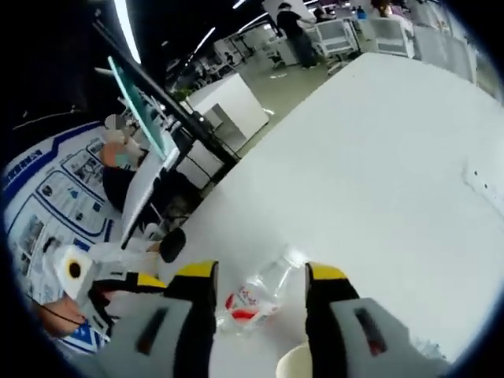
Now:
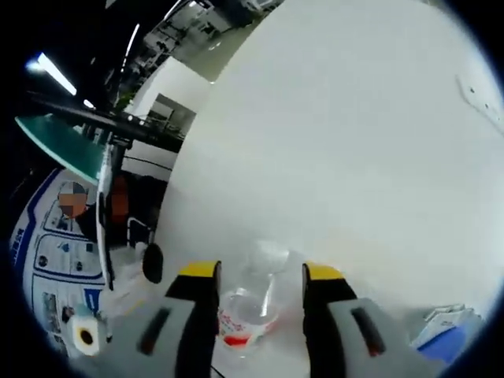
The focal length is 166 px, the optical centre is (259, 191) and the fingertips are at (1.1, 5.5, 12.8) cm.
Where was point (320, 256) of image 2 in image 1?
[325, 262]
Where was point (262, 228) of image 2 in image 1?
[285, 234]
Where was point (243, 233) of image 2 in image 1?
[265, 235]
